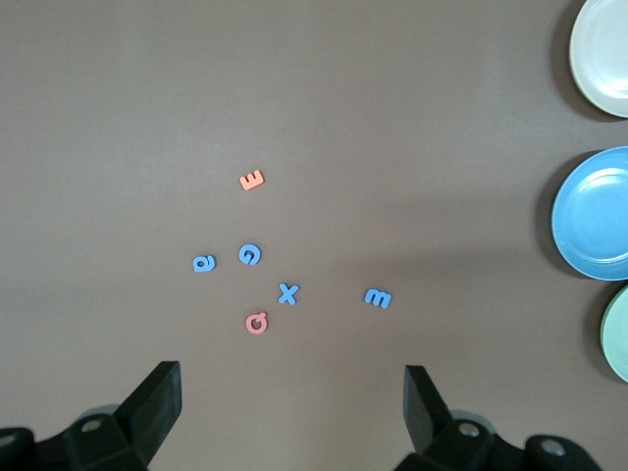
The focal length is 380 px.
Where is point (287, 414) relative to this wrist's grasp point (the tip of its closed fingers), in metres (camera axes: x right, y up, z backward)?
(-0.038, -0.231, -0.471)

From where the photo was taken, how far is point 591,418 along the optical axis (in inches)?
24.86

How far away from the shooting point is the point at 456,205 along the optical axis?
0.579 metres

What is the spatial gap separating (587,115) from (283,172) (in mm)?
458

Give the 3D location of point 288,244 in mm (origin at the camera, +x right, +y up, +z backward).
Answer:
(-43, -8, -591)

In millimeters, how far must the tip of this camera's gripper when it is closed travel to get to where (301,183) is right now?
438

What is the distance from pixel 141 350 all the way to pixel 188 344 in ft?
0.260

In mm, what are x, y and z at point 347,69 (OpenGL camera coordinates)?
(45, 248, -550)

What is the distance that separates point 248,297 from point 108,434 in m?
0.506

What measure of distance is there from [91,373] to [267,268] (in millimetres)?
348

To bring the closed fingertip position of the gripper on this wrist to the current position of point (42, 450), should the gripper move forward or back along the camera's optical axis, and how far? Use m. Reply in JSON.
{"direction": "back", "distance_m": 0.062}

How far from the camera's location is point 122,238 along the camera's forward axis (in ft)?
1.942

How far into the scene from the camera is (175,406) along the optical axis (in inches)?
5.68

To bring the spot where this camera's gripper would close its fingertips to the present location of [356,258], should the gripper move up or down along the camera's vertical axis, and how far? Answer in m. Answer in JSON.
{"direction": "up", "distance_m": 0.033}

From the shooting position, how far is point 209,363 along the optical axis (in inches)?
24.51

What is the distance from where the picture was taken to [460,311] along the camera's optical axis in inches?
23.81

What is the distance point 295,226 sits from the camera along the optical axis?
1.923 feet

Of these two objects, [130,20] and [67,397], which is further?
[67,397]

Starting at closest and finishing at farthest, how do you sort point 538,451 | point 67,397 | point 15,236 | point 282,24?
point 538,451 → point 282,24 → point 15,236 → point 67,397

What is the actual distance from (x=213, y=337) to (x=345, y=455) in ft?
1.000

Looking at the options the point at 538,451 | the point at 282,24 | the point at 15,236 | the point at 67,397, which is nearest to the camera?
the point at 538,451

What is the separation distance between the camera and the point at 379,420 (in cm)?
63.5

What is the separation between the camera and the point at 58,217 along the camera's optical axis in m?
0.587

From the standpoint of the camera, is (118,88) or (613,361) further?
(613,361)

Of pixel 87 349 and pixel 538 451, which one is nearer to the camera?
pixel 538 451

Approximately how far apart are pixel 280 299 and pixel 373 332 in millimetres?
158

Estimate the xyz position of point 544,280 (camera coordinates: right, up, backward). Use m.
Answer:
(0.358, -0.064, -0.595)
